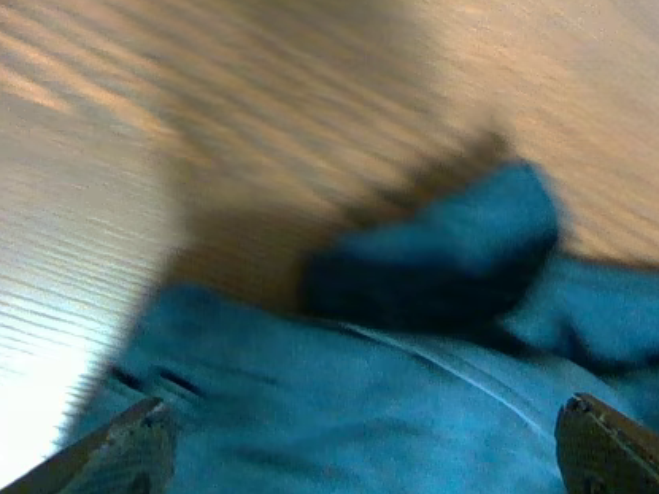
### Find the depth of the point at (100, 210). Report lengths in millimetres. Reply in plain English.
I'd estimate 231 mm.

### Roughly how far is the point at (88, 364) from the point at (42, 370) in the actual scene in millimetres? Reply in plain English.
That's roughly 17 mm.

### Along the viewing direction, how far away is the point at (107, 232) in millimetres? Reply in plain English.
Depth: 232 mm.

### How far does the camera sit from the point at (42, 370) in millimetres? Reply in plain English.
About 226 mm.

### Depth reading at the point at (213, 123) in millimetres? Reply in plain English.
The camera is 244 mm from the point at (213, 123).

### Between the point at (100, 210) and the point at (351, 353), how far is it in millimetres? Reply in plain English.
My estimate is 126 mm.

